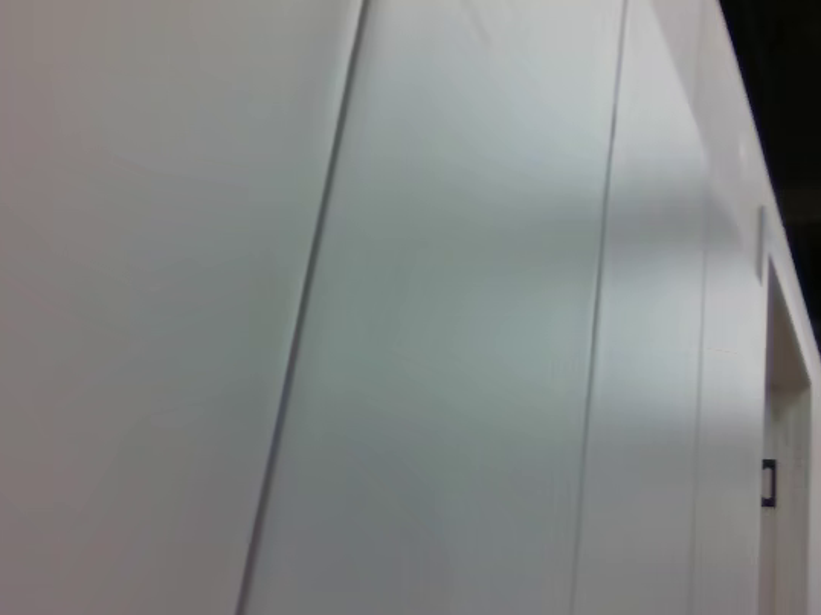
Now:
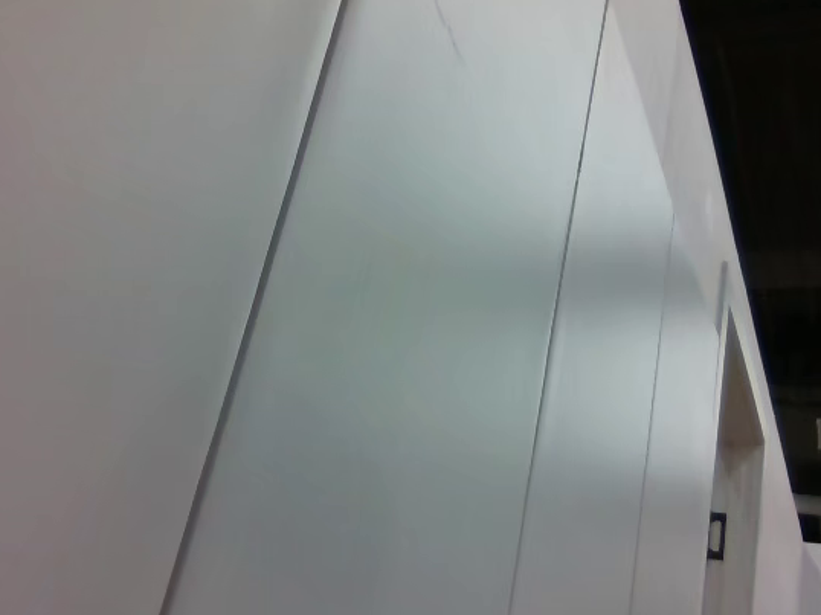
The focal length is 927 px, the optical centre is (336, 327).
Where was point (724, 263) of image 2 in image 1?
[761, 207]
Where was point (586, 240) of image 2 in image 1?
[623, 200]
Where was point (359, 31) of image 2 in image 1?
[384, 17]
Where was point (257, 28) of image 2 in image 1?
[284, 27]
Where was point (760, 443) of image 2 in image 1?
[807, 385]
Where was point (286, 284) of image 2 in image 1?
[331, 283]
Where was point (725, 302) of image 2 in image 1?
[764, 247]
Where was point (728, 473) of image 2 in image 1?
[776, 418]
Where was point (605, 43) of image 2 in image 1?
out of view
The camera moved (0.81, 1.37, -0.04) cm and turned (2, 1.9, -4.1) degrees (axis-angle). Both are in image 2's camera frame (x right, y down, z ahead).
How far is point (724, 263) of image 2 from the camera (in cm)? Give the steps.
In image 1: (761, 207)
Lens distortion: small
With the camera's turn undone = (761, 207) rotated by (-2, -1.9, 4.1) degrees = (729, 270)
Parallax in y = 270 − 263 = 7 px, too small to triangulate
Depth ≈ 175.4 cm
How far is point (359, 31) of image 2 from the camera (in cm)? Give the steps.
In image 1: (384, 17)
Lens distortion: small
With the camera's turn undone = (384, 17) rotated by (-2, -1.9, 4.1) degrees = (373, 56)
Parallax in y = 56 − 31 = 25 px
Pixels from centre = 56 − 327 = -271 px
Depth = (focal length × move down − pixels from centre × move ahead) ÷ parallax = (927 × 1.37 − (-271) × (-0.04)) ÷ 25 = (1269.99 − 10.84) ÷ 25 = 1259.15 ÷ 25 = 50.4 cm
